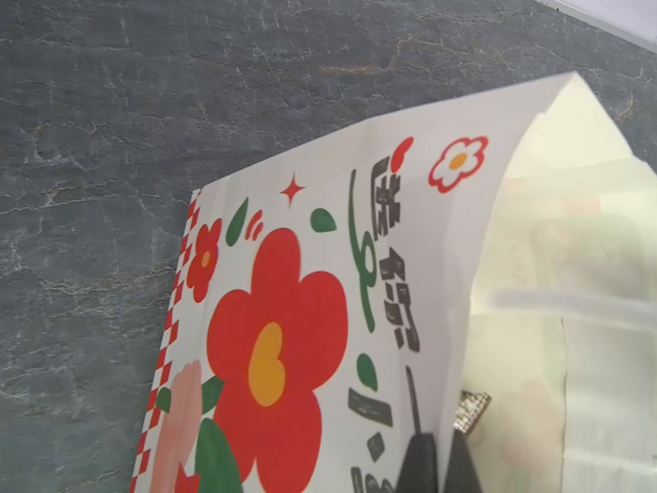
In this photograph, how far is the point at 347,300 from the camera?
0.403 feet

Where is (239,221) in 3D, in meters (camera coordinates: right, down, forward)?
(-0.041, -0.012, 0.217)

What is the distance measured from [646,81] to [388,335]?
71.3cm

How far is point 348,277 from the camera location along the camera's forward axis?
124 mm

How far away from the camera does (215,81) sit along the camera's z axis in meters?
0.386

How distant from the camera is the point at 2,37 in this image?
1.177ft

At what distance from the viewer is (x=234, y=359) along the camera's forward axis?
17.5 cm

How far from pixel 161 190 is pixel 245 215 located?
0.570 feet

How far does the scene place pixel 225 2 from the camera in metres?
0.404

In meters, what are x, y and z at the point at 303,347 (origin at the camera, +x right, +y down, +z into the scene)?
(-0.006, 0.030, 0.137)

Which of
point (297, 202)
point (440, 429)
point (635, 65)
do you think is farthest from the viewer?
point (635, 65)

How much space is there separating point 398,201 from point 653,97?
27.20 inches

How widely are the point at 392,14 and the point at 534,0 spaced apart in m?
0.242

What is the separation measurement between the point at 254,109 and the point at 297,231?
0.261 metres

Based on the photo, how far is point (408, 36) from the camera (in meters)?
0.447

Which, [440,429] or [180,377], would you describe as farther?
[180,377]

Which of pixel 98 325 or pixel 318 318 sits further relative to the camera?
pixel 98 325

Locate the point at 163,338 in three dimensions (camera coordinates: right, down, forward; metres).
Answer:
(-0.112, 0.061, 0.333)

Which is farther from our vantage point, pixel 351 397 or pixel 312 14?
pixel 312 14

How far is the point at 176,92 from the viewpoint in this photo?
0.377 meters

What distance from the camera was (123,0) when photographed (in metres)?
0.384

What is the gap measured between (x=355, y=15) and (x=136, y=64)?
213 mm

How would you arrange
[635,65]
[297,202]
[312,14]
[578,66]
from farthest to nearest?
[635,65]
[578,66]
[312,14]
[297,202]
